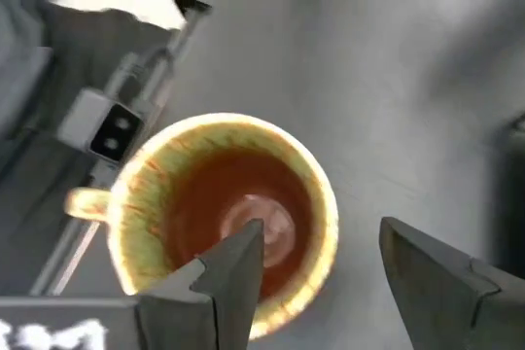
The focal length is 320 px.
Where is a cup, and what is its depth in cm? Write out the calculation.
Pixel: (135, 207)
Endpoints: (125, 292), (318, 163)
Size in pixels = sqrt((318 - 125)**2 + (292 - 163)**2) = 232 px
Physical size ~ 9.8 cm
Distance from the camera = focal length * physical size / size in pixels = 320 * 9.8 / 232 = 13.5 cm
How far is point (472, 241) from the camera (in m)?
0.233
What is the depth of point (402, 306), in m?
0.088
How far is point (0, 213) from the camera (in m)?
0.423
